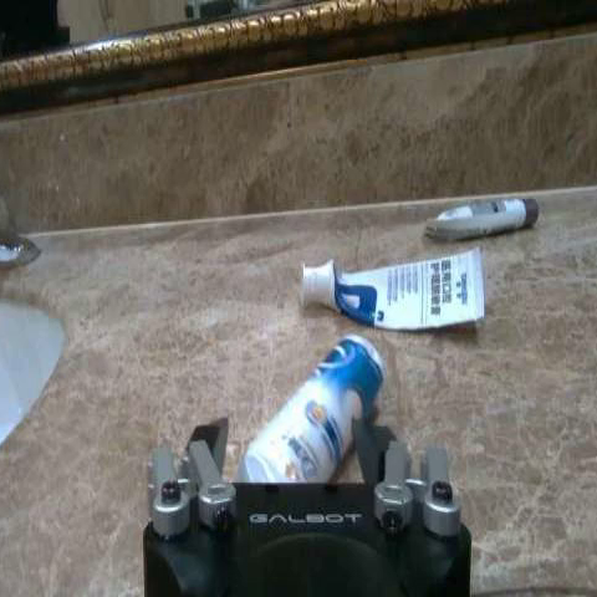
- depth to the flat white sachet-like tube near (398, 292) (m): 0.341
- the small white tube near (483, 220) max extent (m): 0.108
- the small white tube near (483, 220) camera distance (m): 0.399
